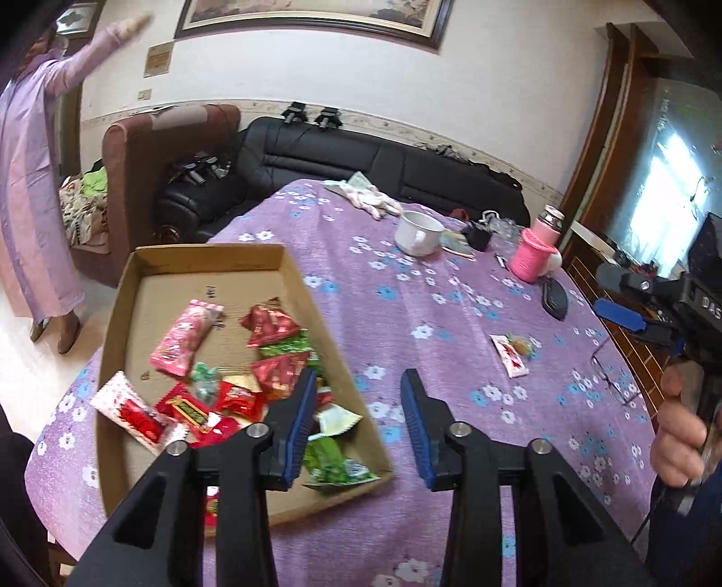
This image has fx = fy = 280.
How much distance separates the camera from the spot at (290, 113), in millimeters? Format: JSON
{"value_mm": 1327}
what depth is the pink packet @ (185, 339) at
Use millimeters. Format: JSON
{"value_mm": 212}
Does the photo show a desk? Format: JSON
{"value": true}
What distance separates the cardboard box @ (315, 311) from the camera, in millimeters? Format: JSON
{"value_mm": 278}
